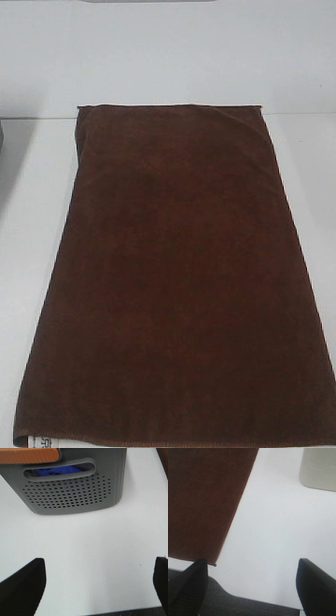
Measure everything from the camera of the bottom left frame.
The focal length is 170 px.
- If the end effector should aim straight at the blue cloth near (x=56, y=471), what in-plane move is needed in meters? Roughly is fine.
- Jog 0.07 meters to the left and 0.05 meters up.
